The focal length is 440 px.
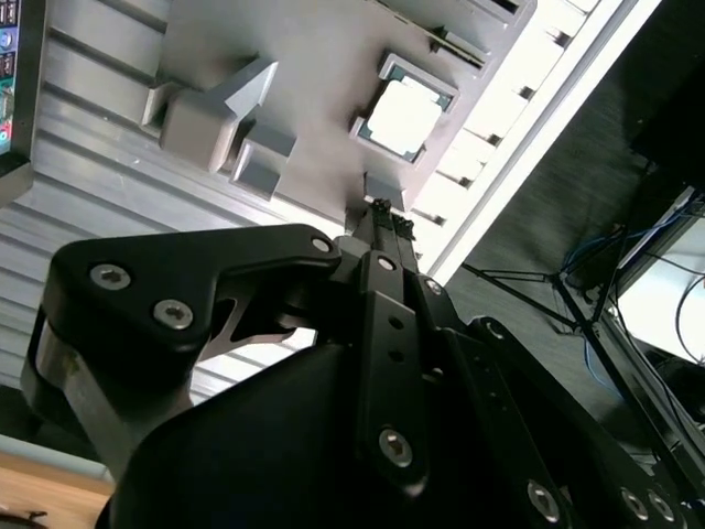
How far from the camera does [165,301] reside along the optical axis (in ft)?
0.243

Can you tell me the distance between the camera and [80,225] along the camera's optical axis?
39.1 cm

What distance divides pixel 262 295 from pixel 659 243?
1381 millimetres

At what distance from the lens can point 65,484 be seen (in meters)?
0.828

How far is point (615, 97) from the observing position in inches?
43.91

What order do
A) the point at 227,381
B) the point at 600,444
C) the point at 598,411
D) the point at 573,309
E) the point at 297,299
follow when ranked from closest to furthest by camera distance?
the point at 600,444, the point at 297,299, the point at 227,381, the point at 573,309, the point at 598,411

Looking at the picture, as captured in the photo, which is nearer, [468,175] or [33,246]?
[468,175]

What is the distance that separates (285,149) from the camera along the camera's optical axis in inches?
12.41

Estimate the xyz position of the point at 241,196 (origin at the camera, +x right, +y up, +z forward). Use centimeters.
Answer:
(-9.2, 5.6, 37.2)

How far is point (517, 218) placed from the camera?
1.312m

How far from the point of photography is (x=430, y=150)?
0.338m

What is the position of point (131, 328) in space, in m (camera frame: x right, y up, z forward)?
(-0.034, -0.010, 0.067)

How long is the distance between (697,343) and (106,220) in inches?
66.47

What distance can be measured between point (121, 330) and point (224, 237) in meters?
0.035

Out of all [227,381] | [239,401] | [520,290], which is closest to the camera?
[239,401]

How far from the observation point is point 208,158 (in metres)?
0.202

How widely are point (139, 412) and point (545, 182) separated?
4.412 ft

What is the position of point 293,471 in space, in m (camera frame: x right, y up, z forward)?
(-0.008, -0.029, 0.060)

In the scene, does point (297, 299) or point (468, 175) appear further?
point (468, 175)

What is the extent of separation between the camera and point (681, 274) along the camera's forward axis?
4.051 feet

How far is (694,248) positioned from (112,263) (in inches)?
58.55

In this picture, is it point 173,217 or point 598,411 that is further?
point 598,411

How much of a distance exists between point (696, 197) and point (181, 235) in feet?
3.959
